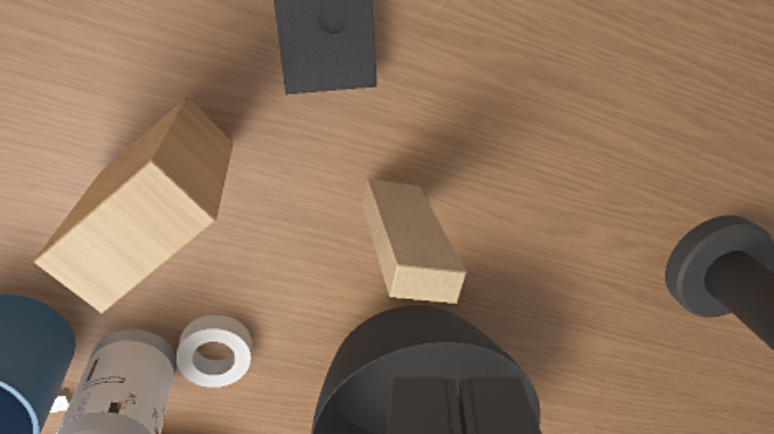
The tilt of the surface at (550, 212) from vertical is 90°.
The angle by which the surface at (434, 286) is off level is 0°.
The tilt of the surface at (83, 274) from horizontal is 0°.
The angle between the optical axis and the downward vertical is 26°.
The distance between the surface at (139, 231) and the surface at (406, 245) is 14.3 cm.
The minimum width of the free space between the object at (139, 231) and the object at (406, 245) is 9.6 cm.
